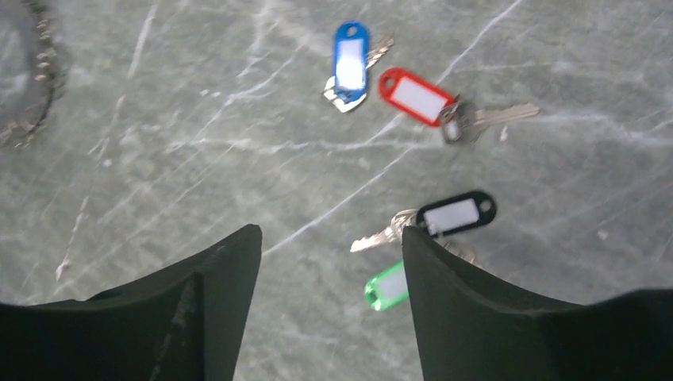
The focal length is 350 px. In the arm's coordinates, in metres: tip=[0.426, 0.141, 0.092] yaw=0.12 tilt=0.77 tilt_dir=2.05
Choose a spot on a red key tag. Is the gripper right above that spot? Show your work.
Red key tag: pixel (417, 97)
Where the gripper would land: (375, 198)
Error right in the image ≈ 0.026 m
Error up in the image ≈ 0.064 m
Image right, in the arm's axes = (cos(yaw), sin(yaw)) = (cos(0.12), sin(0.12)) = (0.993, 0.120)
Image up, in the arm's axes = (-sin(yaw), cos(yaw)) = (-0.120, 0.993)
Move = error right × image right + error up × image up = 0.026 × (0.993, 0.120) + 0.064 × (-0.120, 0.993) = (0.018, 0.067) m
New position = tip + move = (0.426, 0.141) + (0.018, 0.067) = (0.444, 0.208) m
Distance to move = √(0.018² + 0.067²) = 0.069 m
Lined up (within 0.02 m)? 0.069 ≥ 0.02, so no
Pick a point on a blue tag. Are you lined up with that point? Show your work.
Blue tag: pixel (351, 36)
Where the gripper would land: (375, 198)
Error right in the image ≈ -0.015 m
Error up in the image ≈ 0.102 m
Image right, in the arm's axes = (cos(yaw), sin(yaw)) = (cos(0.12), sin(0.12)) = (0.993, 0.120)
Image up, in the arm's axes = (-sin(yaw), cos(yaw)) = (-0.120, 0.993)
Move = error right × image right + error up × image up = -0.015 × (0.993, 0.120) + 0.102 × (-0.120, 0.993) = (-0.027, 0.099) m
New position = tip + move = (0.426, 0.141) + (-0.027, 0.099) = (0.399, 0.240) m
Distance to move = √((-0.027)² + 0.099²) = 0.103 m
Lined up (within 0.02 m)? 0.103 ≥ 0.02, so no
